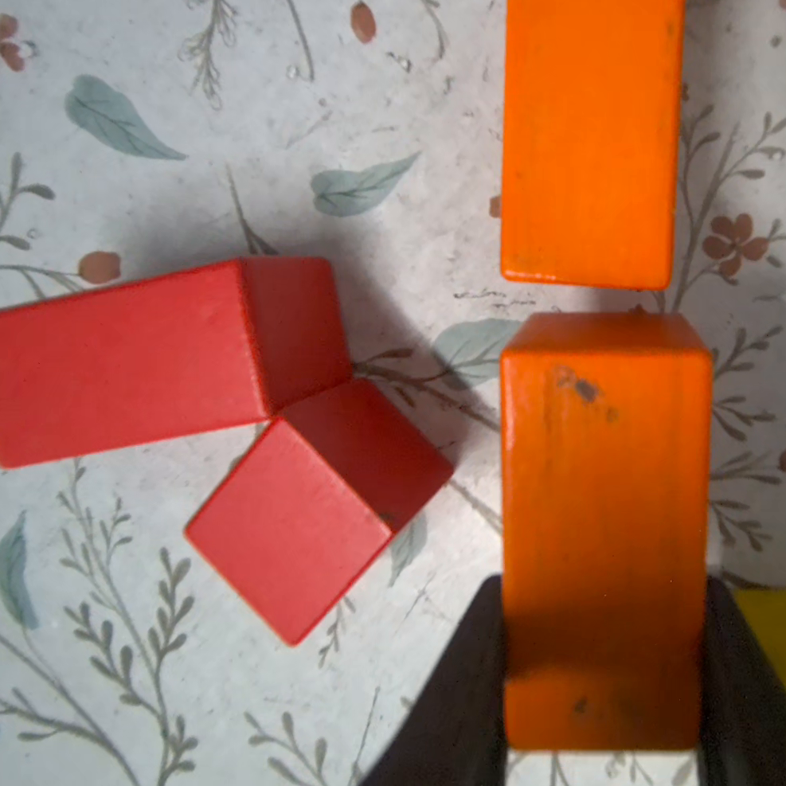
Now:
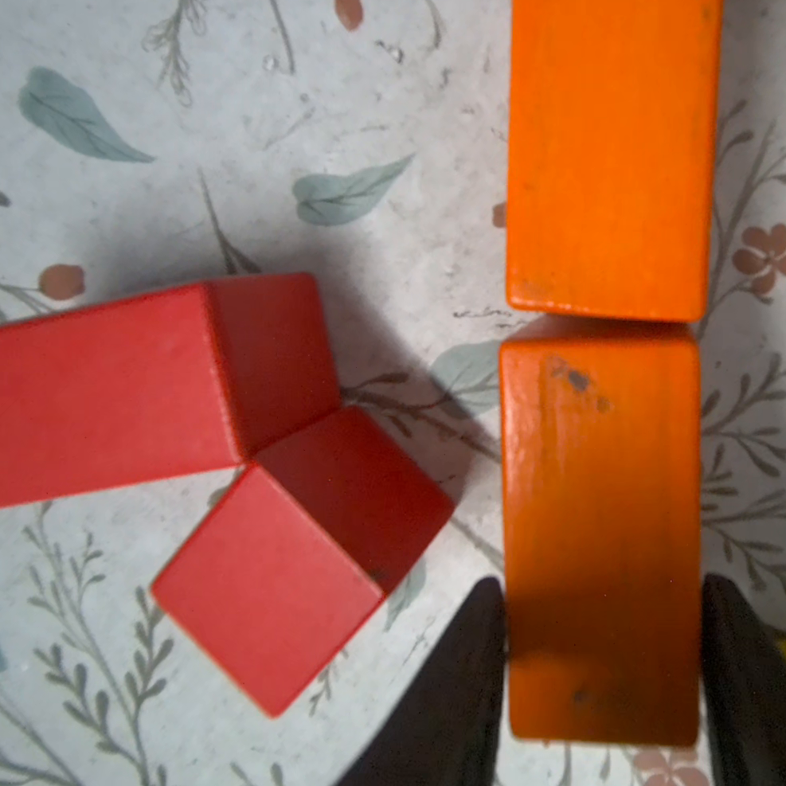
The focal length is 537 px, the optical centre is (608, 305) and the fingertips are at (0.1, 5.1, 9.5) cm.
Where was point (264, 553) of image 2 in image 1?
[287, 497]
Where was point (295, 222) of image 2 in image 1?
[312, 213]
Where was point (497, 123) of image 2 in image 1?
[493, 124]
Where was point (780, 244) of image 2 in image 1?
[745, 232]
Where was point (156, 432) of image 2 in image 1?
[192, 390]
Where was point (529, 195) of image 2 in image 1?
[521, 183]
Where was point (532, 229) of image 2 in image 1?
[523, 212]
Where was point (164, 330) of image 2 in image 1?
[202, 300]
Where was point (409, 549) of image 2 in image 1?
[414, 500]
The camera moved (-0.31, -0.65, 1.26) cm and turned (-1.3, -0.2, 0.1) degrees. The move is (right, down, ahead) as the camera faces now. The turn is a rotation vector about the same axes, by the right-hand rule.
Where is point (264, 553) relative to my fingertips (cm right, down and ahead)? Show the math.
In image 1: (287, 497)
Lens distortion: small
Corrected for the turn = (287, 497) rotated by (1.3, 0.2, -0.1) degrees = (292, 484)
Shift in y = 484 - 553 = -69 px
Pixels from centre = 484 - 305 = 179 px
Depth = (focal length * move down - pixels from centre * move ahead) / shift = (537 * (-0.65) - 179 * 1.26) / (-69) = (-349.05 - 225.54) / (-69) = -574.59 / (-69) = 8.3 cm
Right of the camera ≈ -5.3 cm
Down from the camera ≈ 3.6 cm
Offset = (right, down, depth) - fingertips = (-5.3, 3.6, 8.3) - (0.1, 5.1, 9.5) = (-5.4, -1.5, -1.2) cm
If I closed now, would that point be between the fingertips? no
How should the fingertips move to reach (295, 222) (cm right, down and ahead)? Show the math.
In image 1: (312, 213)
Lens distortion: small
Corrected for the turn = (312, 213) rotated by (1.3, 0.2, -0.1) degrees = (313, 201)
Shift in y = 201 - 222 = -21 px
Pixels from centre = 201 - 305 = -104 px
Depth = (focal length * move down - pixels from centre * move ahead) / shift = (537 * (-0.65) - (-104) * 1.26) / (-21) = (-349.05 - (-131.04)) / (-21) = -218.01 / (-21) = 10.4 cm
Right of the camera = (x - centre x) * depth / focal length = (295 - 608) * 10.4 / 537 = -6.1 cm
Down from the camera = (y - centre y) * depth / focal length = (222 - 305) * 10.4 / 537 = -1.6 cm
Offset = (right, down, depth) - fingertips = (-6.1, -1.6, 10.4) - (0.1, 5.1, 9.5) = (-6.2, -6.7, 0.9) cm
If I closed now, would that point be between the fingertips? no
